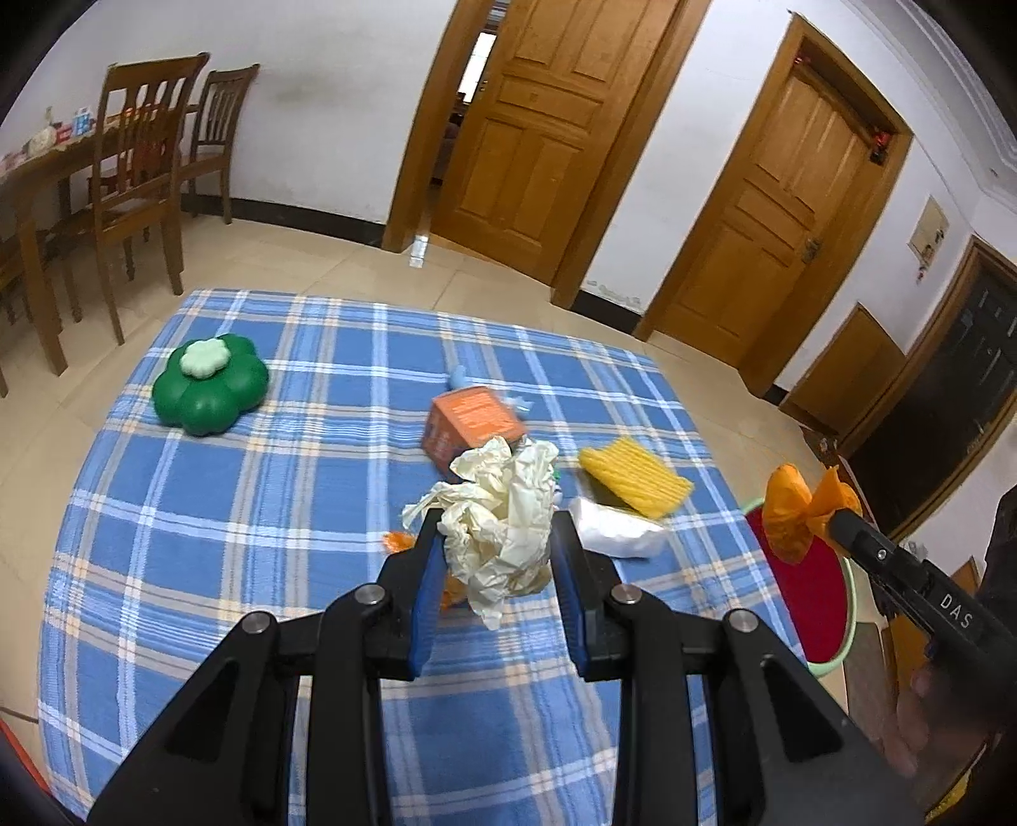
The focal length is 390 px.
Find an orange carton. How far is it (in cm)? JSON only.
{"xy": [474, 422], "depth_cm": 24.2}
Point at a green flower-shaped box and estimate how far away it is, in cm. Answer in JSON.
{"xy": [209, 384], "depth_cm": 21.1}
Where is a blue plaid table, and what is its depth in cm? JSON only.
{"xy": [222, 539], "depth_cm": 17.4}
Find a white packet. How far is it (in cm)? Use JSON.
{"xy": [617, 534], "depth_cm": 23.9}
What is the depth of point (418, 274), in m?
1.669
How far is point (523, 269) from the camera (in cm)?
200.8
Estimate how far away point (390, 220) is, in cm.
166.2
